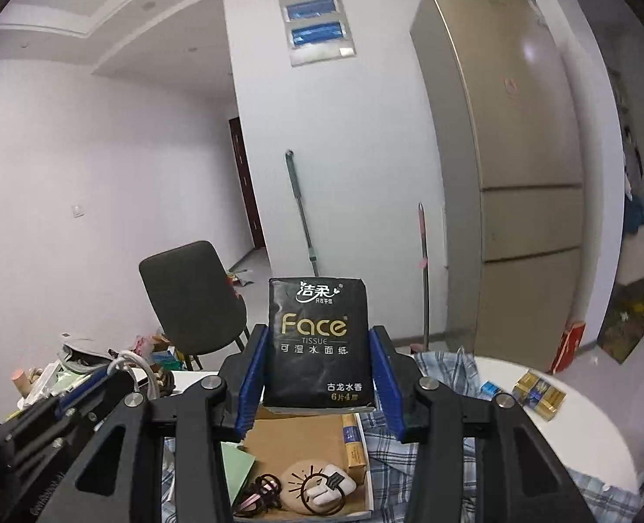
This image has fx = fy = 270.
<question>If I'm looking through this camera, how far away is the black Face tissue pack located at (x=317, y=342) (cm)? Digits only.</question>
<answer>11.3</answer>
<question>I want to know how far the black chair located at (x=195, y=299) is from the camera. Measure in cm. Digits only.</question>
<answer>105.0</answer>
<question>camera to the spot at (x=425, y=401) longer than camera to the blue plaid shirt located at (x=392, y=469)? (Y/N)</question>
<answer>N.</answer>
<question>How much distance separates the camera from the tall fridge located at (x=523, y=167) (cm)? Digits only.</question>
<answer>67.3</answer>
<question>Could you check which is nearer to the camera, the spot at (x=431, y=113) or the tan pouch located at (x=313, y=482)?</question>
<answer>tan pouch located at (x=313, y=482)</answer>
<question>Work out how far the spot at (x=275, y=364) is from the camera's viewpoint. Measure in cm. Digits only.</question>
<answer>10.7</answer>
